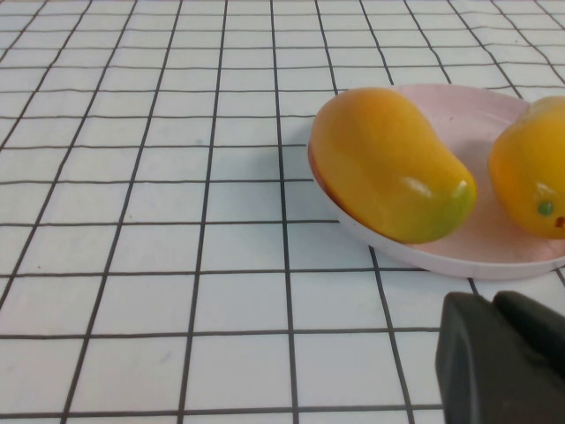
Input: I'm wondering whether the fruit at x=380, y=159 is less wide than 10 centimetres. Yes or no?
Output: yes
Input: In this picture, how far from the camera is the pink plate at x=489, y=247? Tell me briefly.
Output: Close to 29.7 centimetres.
